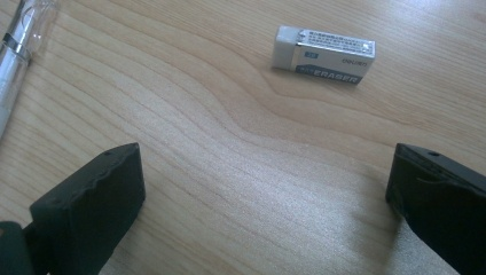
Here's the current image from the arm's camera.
A grasp on the small white eraser near (324, 55) requires a jaw opening of about 2.0 cm.
The estimate for the length of the small white eraser near (324, 55) is 4.3 cm.
The estimated depth of the small white eraser near (324, 55) from the camera is 10.9 cm.
